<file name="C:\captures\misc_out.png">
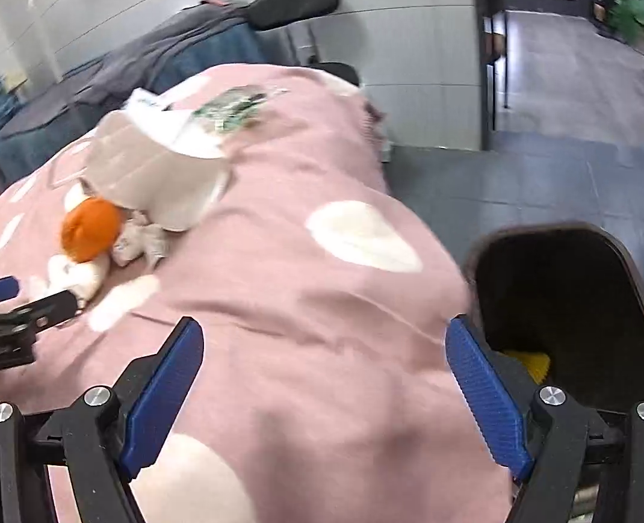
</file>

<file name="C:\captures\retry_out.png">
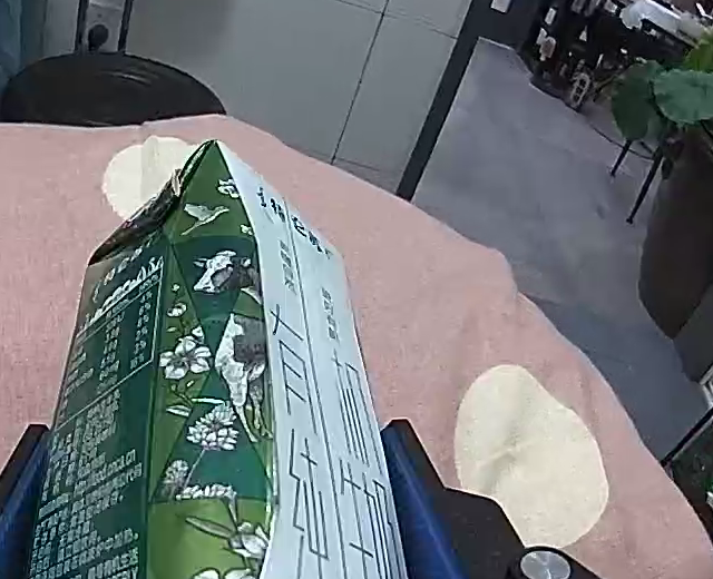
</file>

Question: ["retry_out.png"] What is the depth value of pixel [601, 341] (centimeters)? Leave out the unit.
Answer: 165.6

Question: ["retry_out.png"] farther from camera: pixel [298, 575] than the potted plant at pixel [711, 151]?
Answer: no

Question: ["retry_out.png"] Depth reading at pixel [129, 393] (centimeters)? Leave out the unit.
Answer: 8.8

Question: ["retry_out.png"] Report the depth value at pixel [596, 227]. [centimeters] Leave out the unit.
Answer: 251.1

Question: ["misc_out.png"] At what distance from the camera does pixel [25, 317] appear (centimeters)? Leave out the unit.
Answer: 15.5

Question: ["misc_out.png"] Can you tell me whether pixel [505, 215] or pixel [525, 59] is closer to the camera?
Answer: pixel [505, 215]

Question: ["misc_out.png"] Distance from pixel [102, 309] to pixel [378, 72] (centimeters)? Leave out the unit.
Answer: 124.8

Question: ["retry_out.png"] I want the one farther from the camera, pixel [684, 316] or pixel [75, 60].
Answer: pixel [684, 316]

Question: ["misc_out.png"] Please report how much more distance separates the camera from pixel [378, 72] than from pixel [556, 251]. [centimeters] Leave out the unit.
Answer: 81.8

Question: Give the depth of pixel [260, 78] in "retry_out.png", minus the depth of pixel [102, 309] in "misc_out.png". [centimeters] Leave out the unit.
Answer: 92.5

